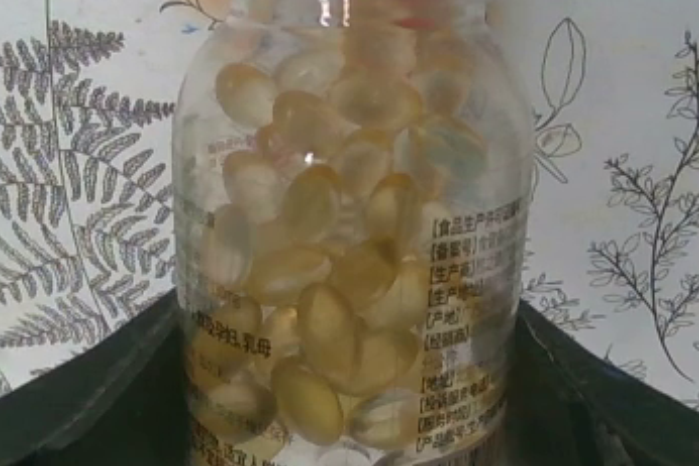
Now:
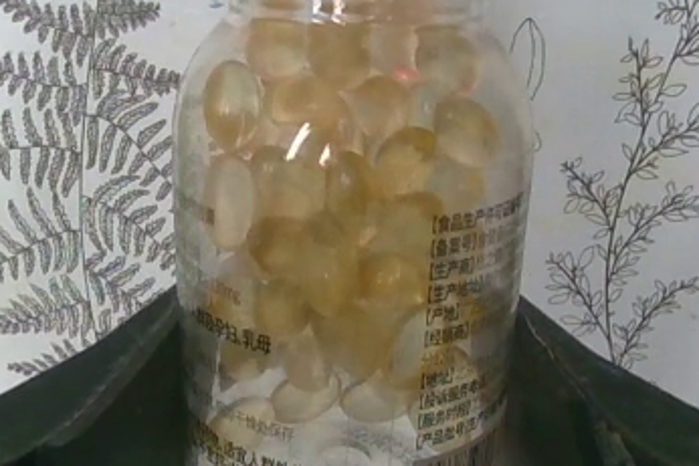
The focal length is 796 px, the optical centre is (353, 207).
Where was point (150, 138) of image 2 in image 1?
[138, 167]
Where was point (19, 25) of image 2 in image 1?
out of view
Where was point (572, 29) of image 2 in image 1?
[619, 26]
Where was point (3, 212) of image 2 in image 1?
out of view
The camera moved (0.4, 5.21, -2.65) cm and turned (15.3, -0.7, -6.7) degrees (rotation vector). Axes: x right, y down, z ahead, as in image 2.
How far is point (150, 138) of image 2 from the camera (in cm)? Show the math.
Same point in image 1: (138, 167)
Lens distortion: small
Corrected for the turn = (138, 167) rotated by (-15.3, 0.7, 6.7) degrees = (138, 357)
Shift in y = 357 - 138 = 219 px
Pixels from centre = 357 - 207 = 150 px
Depth = (focal length * move down - pixels from centre * move ahead) / shift = (796 * 5.21 - 150 * (-2.65)) / 219 = (4147.16 - (-397.5)) / 219 = 4544.66 / 219 = 20.8 cm
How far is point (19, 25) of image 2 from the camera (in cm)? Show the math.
Same point in image 1: out of view, so can't triangulate
Estimated depth ≈ 19.9 cm
